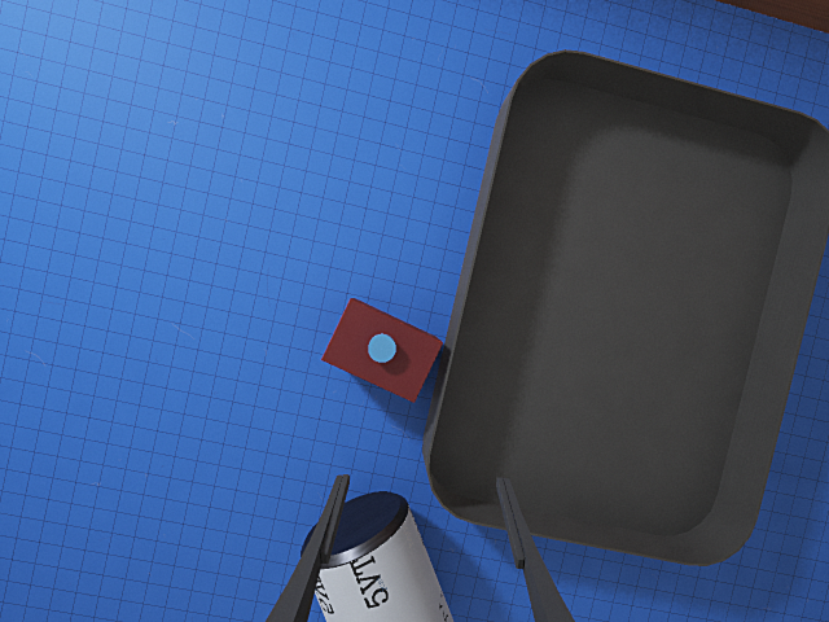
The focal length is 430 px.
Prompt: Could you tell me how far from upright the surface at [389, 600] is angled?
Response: roughly 72°

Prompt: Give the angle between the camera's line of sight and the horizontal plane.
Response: roughly 86°

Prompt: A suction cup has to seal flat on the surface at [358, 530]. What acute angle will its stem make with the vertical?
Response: roughly 90°

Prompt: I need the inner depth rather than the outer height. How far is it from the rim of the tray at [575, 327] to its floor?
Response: roughly 3.5 centimeters

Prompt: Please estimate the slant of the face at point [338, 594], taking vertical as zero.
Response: roughly 67°

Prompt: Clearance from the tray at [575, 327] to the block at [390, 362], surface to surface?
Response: roughly 0.7 centimeters

